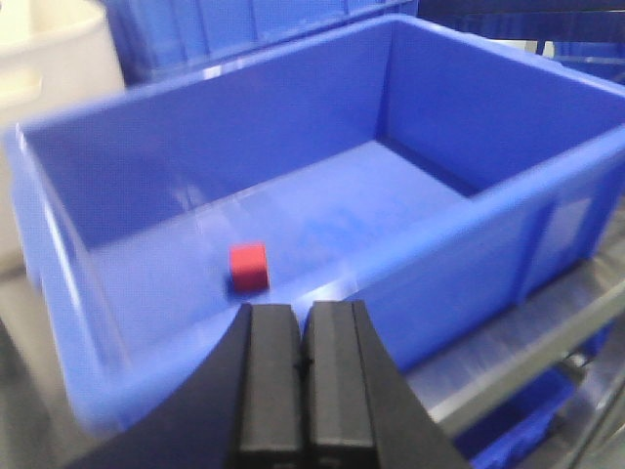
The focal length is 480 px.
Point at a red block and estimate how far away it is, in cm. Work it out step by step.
Pixel: (248, 258)
Opposite edges: (246, 245), (251, 290)
Apparent span = √((251 - 246)² + (290 - 245)²) = 45 px
True span ≈ 4.5 cm
Depth = focal length · true span / apparent span = 480 · 4.5 / 45 = 48.0 cm
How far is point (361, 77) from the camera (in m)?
0.63
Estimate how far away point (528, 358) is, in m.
0.39
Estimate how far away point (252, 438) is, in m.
0.07
